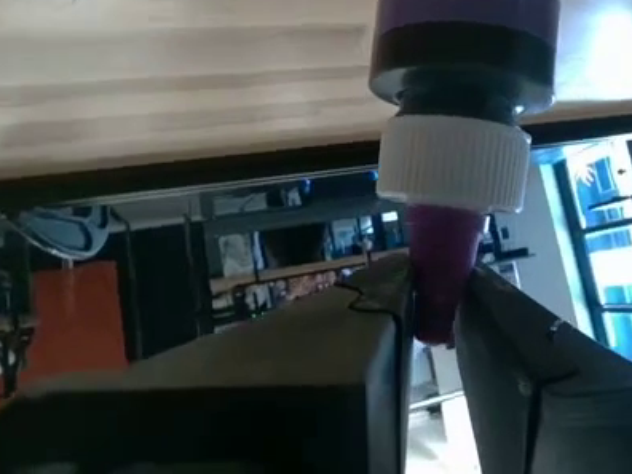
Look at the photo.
<question>Scanning this photo from top to bottom, which do you reach first, the purple-capped bottle at x=468, y=2 or the cap at x=454, y=160?</question>
<answer>The purple-capped bottle</answer>
<question>Which border of the image, left or right, is farther from the purple-capped bottle at x=468, y=2?</question>
<answer>Left</answer>
<question>Would the purple-capped bottle at x=468, y=2 have a smaller row number than the cap at x=454, y=160 in an image array where row 0 is the top?</question>
<answer>Yes</answer>
